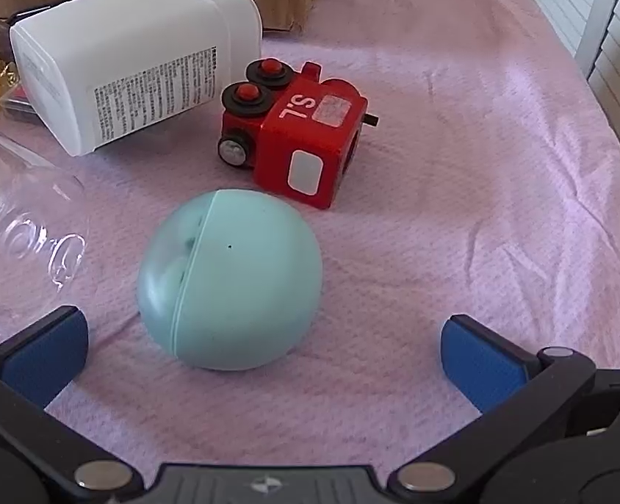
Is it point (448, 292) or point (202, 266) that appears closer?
point (202, 266)

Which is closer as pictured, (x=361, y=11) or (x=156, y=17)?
(x=156, y=17)

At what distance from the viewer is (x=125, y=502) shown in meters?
0.05

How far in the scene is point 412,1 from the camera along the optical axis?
319mm

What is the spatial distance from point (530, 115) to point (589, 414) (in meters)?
0.19

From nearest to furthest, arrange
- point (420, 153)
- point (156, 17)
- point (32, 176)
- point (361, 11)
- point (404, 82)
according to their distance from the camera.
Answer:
point (32, 176) → point (156, 17) → point (420, 153) → point (404, 82) → point (361, 11)

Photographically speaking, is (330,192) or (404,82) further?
(404,82)

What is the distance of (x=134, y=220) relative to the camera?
7.17 inches

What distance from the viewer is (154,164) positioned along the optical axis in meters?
0.20

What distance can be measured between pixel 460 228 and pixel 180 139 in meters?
0.11

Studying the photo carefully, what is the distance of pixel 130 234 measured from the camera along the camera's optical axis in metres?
0.18

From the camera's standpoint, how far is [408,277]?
0.17 meters

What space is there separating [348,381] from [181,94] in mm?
117

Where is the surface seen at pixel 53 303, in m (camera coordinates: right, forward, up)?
(-0.078, 0.154, -0.017)

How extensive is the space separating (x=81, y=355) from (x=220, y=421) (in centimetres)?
4.0

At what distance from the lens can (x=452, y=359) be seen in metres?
0.14

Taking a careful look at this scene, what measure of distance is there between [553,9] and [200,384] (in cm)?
88.7

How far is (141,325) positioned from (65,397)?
3.1 centimetres

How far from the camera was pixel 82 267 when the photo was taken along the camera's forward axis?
16.6 centimetres

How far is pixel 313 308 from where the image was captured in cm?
14.9

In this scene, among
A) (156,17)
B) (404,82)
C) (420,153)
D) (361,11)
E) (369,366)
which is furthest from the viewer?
(361,11)

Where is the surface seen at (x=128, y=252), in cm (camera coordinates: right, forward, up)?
(-5.9, 17.3, -0.1)

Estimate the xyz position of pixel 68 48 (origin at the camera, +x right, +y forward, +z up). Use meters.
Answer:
(-0.080, 0.161, 0.067)
